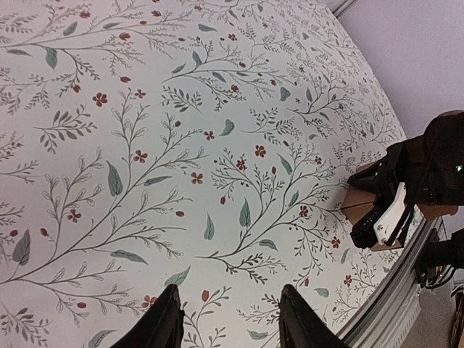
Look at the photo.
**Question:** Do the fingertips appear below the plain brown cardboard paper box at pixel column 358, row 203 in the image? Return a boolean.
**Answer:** True

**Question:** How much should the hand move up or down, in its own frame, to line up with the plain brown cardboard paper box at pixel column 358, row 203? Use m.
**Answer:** 0.093 down

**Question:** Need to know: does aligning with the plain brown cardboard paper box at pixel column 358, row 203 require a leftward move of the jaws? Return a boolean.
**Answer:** False

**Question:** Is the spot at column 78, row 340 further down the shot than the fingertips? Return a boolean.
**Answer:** True

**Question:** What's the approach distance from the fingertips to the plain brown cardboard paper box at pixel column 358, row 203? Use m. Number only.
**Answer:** 0.213

